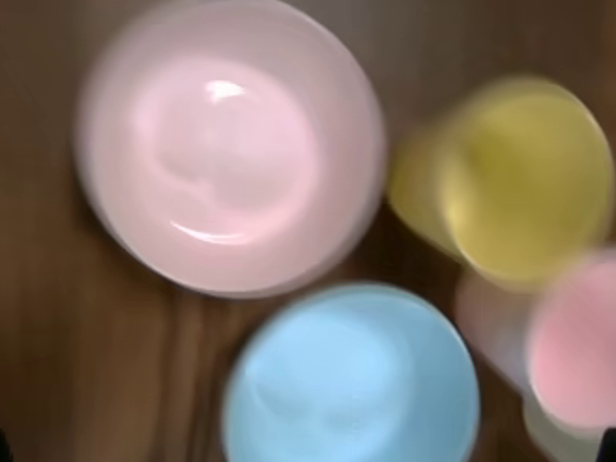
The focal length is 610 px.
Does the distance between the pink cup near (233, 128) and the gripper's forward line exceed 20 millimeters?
yep
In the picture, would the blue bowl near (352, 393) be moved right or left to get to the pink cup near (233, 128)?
left
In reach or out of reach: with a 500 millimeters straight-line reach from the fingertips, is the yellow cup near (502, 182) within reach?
yep
